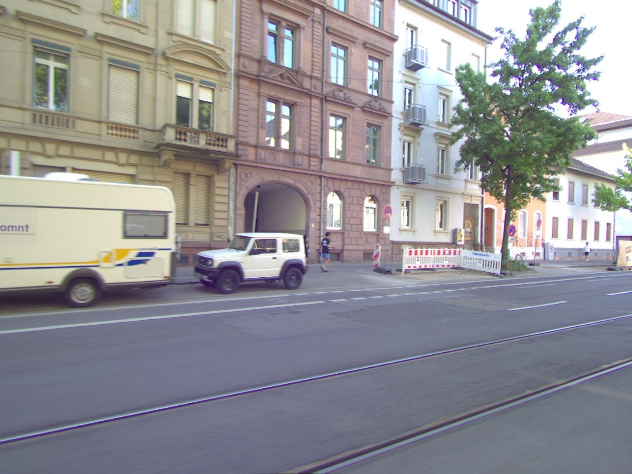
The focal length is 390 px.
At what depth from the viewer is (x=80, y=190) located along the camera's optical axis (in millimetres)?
8420

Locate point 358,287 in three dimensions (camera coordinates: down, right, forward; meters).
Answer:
(1.61, 1.38, 12.93)

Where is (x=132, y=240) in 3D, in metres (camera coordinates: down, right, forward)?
(0.07, -4.38, 9.07)

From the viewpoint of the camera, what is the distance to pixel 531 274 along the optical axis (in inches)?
770

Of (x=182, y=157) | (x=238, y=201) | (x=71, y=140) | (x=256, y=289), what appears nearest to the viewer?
(x=256, y=289)

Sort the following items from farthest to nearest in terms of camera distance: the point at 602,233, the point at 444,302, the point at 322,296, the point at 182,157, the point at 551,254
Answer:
1. the point at 602,233
2. the point at 551,254
3. the point at 182,157
4. the point at 322,296
5. the point at 444,302

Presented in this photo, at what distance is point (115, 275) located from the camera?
893 cm

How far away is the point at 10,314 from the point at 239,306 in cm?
462

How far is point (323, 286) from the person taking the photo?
13093 millimetres

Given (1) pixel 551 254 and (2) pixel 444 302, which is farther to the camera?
(1) pixel 551 254

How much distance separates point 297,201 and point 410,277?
7487mm

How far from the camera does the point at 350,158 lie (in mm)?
21356

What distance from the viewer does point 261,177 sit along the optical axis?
18.1 metres

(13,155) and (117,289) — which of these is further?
(13,155)

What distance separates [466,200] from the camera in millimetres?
27591

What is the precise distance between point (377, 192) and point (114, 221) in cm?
1612

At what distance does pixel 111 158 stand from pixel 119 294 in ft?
22.0

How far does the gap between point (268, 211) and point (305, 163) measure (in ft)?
16.1

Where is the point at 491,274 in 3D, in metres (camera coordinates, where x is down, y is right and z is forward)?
(1.74, 8.43, 19.10)

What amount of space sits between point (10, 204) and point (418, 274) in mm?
14645

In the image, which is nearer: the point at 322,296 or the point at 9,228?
the point at 9,228

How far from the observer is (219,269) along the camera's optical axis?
11272 mm

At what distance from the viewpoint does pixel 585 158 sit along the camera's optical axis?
4959cm
